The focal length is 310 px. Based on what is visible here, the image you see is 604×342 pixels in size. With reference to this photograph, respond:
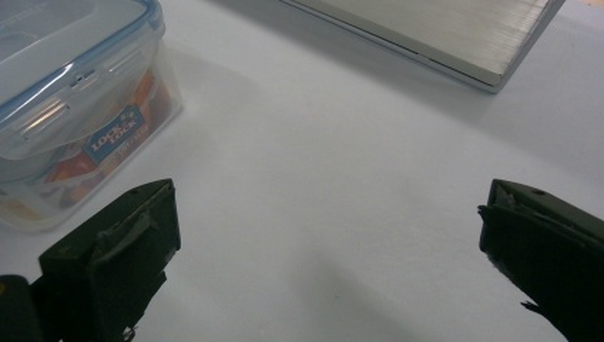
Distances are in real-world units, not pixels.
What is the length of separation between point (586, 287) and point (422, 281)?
92mm

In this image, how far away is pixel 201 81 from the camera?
0.226 metres

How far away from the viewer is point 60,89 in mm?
123

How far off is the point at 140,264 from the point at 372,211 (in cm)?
12.6

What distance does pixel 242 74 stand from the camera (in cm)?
23.1

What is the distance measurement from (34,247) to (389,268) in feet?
0.579

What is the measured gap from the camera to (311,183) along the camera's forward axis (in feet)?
0.587

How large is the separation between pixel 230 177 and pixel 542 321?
16.9 cm

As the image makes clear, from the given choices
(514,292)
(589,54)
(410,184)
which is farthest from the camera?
(589,54)

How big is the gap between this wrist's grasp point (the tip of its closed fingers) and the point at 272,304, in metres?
0.066

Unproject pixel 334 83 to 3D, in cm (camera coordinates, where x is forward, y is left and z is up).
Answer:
(22.8, -2.4, 6.4)

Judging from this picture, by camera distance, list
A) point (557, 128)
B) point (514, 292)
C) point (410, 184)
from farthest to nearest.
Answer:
point (557, 128)
point (410, 184)
point (514, 292)

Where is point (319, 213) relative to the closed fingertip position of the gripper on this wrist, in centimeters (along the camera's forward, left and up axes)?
(5.6, -0.1, -1.6)

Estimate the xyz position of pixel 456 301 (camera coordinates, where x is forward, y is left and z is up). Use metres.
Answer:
(0.144, -0.073, -0.061)

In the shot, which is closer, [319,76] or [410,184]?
[410,184]

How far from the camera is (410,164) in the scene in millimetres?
188

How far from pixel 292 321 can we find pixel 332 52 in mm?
200

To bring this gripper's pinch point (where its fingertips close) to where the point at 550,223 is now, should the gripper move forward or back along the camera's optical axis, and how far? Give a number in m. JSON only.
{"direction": "back", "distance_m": 0.044}

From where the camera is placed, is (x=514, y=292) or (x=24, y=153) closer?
(x=24, y=153)

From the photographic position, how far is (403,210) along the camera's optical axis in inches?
6.71

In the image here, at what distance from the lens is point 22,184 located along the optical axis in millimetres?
134

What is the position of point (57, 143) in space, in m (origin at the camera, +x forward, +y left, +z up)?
(0.134, 0.107, 0.012)

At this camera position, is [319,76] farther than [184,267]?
Yes

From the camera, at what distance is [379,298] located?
0.144m

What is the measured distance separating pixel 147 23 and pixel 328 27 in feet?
0.542

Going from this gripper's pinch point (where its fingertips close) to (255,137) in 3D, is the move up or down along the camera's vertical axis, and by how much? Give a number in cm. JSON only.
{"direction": "up", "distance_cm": 2.8}

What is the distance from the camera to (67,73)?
0.124m
